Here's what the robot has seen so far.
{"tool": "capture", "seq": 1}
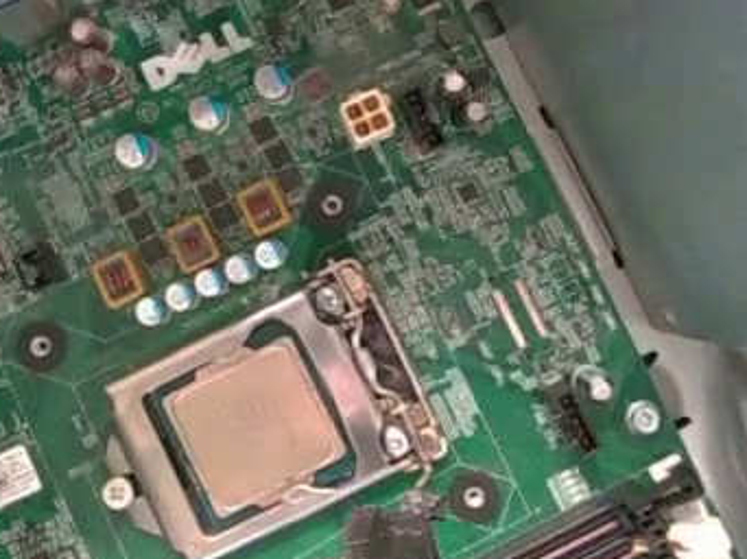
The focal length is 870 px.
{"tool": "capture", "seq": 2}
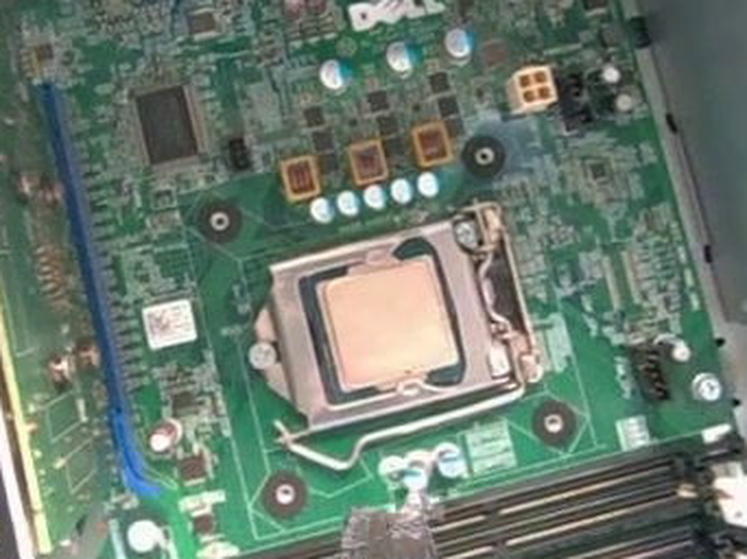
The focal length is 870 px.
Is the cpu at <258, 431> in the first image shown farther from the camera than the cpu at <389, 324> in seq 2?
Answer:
Nope
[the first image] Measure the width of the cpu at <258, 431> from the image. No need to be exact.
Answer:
About 3 cm
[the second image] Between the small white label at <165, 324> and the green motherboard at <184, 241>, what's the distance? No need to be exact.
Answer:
About 2 cm
